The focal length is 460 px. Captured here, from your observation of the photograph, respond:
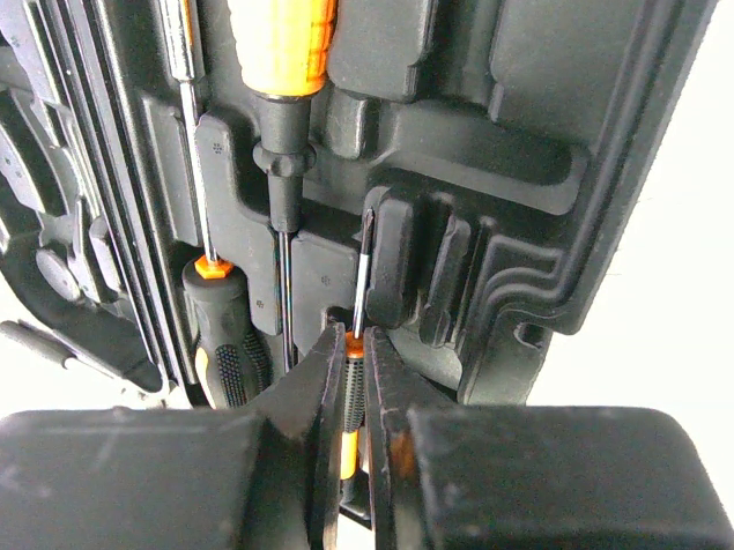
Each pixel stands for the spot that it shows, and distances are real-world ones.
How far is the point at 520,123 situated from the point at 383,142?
0.04m

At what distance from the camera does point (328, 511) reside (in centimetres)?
8.1

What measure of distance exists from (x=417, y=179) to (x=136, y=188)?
0.10m

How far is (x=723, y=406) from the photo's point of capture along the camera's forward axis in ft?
0.41

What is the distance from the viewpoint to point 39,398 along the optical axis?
1.711 ft

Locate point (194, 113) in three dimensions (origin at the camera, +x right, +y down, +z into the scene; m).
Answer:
(-0.051, -0.048, 0.134)

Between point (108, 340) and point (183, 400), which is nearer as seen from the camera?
point (183, 400)

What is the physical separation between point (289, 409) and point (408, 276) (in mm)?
57

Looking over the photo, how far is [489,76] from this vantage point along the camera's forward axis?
0.10m

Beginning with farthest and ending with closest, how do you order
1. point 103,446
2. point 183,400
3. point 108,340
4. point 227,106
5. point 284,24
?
point 108,340
point 183,400
point 227,106
point 284,24
point 103,446

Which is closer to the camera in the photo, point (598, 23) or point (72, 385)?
point (598, 23)

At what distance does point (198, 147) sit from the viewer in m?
0.14

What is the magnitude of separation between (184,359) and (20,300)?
15.2 cm

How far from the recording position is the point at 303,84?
0.11m

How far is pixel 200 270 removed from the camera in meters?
0.17

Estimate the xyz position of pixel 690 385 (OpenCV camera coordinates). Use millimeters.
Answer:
(91, 31, 127)

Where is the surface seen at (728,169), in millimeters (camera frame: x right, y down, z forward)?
(78, -23, 98)

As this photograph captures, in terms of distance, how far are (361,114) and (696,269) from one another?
0.09 m

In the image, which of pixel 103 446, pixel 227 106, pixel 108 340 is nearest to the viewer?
pixel 103 446

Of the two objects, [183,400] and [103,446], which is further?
[183,400]

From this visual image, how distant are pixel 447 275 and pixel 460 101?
42 millimetres

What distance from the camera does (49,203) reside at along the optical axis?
0.23m

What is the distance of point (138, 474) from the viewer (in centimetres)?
3.1
